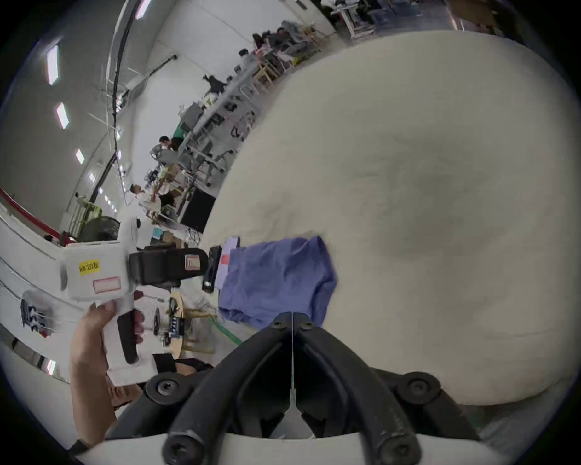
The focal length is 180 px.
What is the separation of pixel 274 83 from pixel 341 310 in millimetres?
4853

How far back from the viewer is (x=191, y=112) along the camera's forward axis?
164.8 cm

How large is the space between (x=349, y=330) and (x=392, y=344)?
73 millimetres

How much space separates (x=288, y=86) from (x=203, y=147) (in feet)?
5.843

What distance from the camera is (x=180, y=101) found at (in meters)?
6.707

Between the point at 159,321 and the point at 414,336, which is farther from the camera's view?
the point at 159,321

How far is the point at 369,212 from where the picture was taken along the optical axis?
298 millimetres

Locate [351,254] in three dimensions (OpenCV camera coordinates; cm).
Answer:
(10.4, 3.7, 29.5)

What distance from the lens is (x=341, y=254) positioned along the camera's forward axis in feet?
1.008

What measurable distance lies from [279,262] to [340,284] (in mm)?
125

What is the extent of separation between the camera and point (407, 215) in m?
0.251

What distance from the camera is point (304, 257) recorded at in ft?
1.087

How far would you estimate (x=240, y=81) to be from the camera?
813 mm

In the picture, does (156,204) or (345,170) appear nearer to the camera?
(345,170)

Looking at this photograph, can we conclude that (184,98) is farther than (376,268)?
Yes

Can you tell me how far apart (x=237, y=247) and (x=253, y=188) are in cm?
20.9

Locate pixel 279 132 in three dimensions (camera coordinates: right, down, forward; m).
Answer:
(-0.046, -0.407, 0.655)

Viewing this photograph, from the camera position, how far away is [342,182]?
361 millimetres

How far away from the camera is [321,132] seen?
18.68 inches

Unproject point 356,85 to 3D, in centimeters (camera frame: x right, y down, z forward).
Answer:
(23.3, -52.5, 46.9)

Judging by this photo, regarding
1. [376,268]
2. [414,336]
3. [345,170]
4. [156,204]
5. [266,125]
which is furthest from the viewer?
[156,204]

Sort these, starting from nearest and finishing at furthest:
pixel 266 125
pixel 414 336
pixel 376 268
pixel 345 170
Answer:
pixel 414 336 < pixel 376 268 < pixel 345 170 < pixel 266 125

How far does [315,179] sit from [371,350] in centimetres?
37.4
